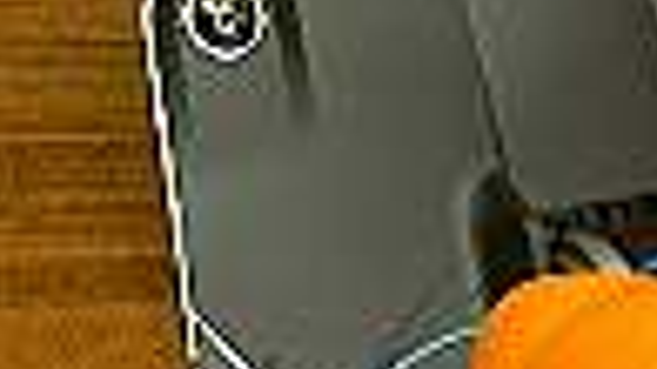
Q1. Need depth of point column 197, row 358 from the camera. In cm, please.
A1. 39.0 cm.

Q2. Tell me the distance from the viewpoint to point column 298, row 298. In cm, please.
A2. 39.7 cm.

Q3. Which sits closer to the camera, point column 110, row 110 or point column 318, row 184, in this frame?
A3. Point column 318, row 184.

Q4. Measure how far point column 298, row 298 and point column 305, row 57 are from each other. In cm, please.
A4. 16.3 cm.

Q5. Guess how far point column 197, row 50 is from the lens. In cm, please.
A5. 41.6 cm.

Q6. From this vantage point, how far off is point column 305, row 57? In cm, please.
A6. 42.2 cm.

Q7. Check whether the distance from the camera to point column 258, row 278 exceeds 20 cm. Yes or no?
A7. Yes.

